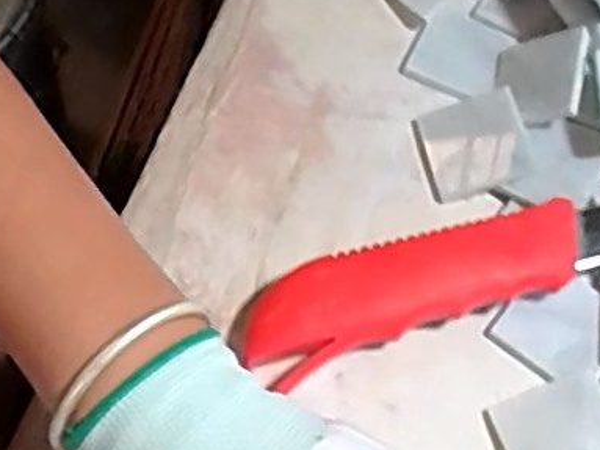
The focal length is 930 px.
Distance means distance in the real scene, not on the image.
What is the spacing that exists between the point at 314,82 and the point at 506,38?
4.12 inches

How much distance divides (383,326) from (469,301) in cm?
4.0

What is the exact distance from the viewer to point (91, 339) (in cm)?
29.2

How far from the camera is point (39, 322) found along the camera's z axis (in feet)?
0.978

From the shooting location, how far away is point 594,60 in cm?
42.5

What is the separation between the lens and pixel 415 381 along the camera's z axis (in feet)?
1.284

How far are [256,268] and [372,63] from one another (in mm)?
134

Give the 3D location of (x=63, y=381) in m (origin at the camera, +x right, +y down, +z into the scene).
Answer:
(-0.073, 0.049, 0.296)

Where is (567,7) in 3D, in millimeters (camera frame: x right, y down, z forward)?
(135, -110, 457)

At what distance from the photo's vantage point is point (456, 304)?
15.27 inches

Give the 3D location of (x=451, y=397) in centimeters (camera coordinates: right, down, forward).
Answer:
(6.5, 7.3, 39.0)

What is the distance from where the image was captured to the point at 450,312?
1.280ft

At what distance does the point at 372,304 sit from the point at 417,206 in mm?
73

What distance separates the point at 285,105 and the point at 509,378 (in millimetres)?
171

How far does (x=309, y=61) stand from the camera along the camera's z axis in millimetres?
471

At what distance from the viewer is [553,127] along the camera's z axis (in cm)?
43.6

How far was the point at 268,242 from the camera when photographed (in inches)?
16.37
